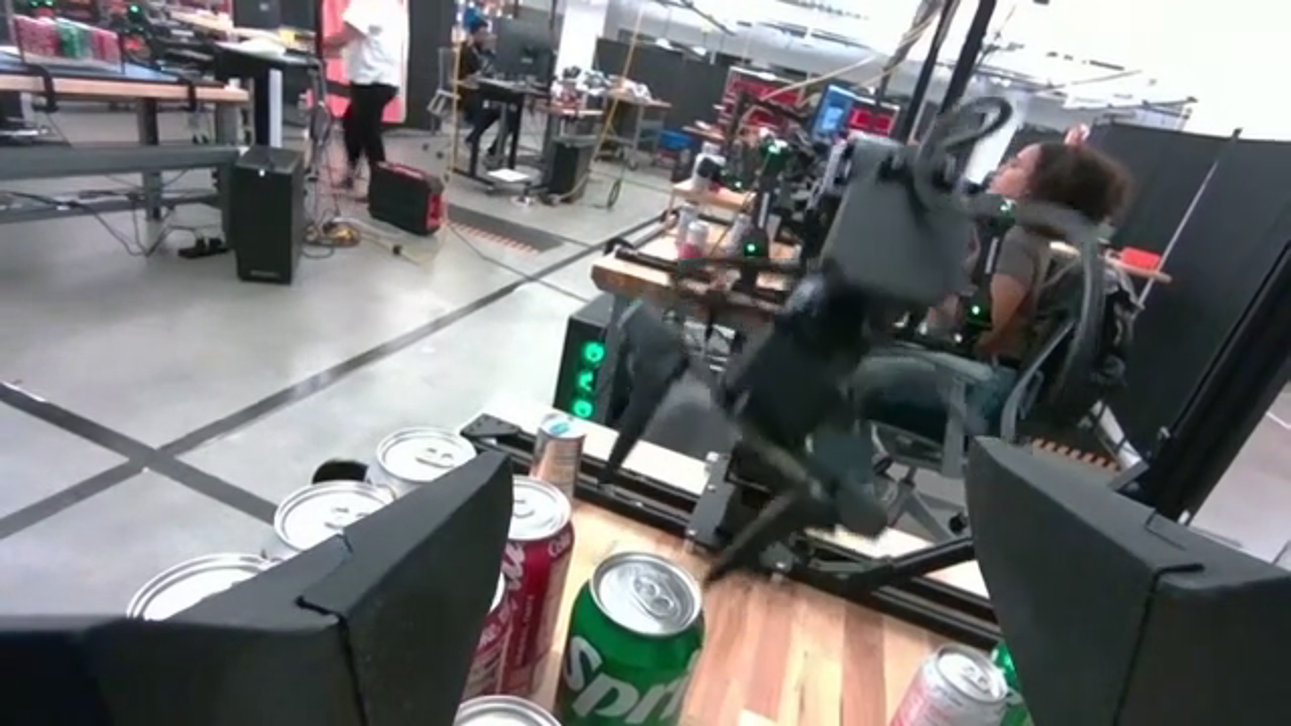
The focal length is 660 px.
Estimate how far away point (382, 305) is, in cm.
330.3
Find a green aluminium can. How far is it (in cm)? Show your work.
Pixel: (634, 642)
Edge pixels: (567, 632), (698, 656)
Apparent size = sqrt((698 - 567)**2 + (656 - 632)**2) = 133 px
True size ~ 6.3 cm
Depth = focal length * true size / apparent size = 660 * 6.3 / 133 = 31.3 cm
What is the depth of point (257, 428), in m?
2.198
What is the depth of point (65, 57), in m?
2.655
